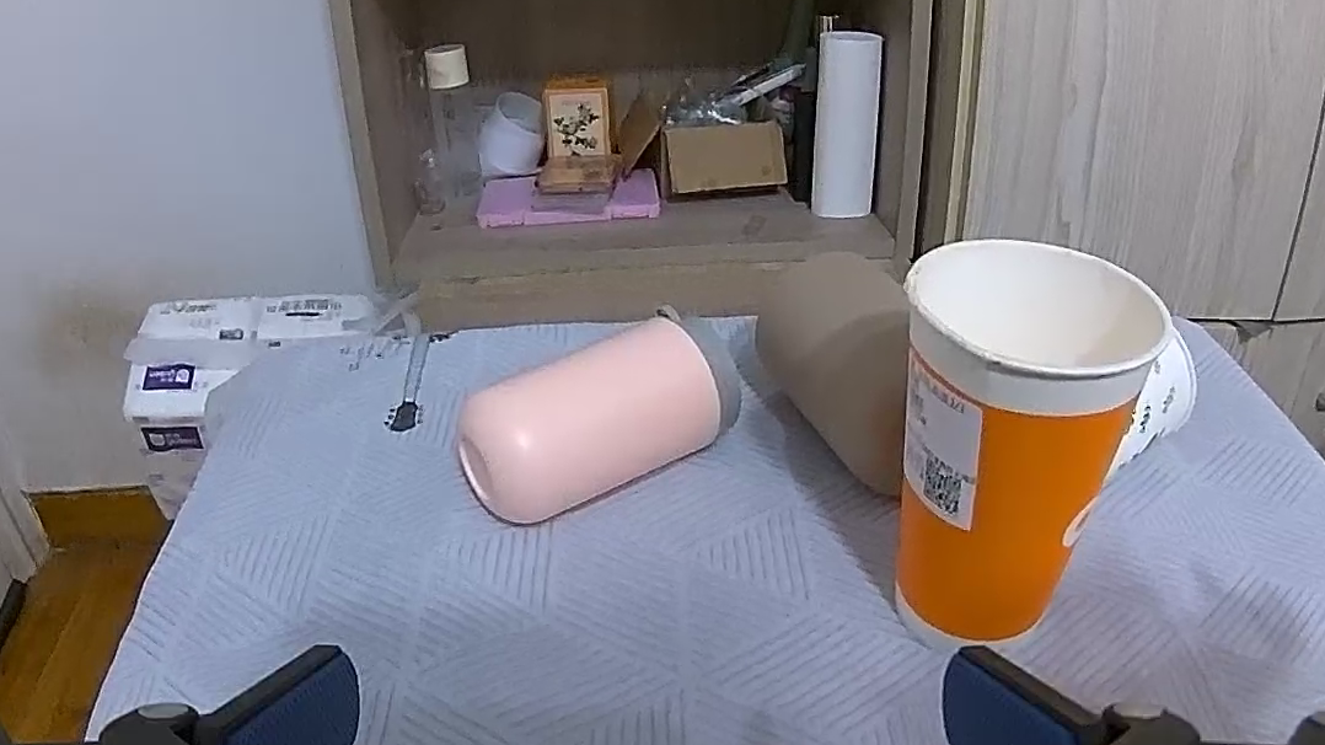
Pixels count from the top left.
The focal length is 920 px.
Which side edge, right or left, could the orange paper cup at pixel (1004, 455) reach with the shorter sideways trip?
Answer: right
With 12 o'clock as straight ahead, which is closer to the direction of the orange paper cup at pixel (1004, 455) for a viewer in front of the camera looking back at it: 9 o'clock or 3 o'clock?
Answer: 9 o'clock
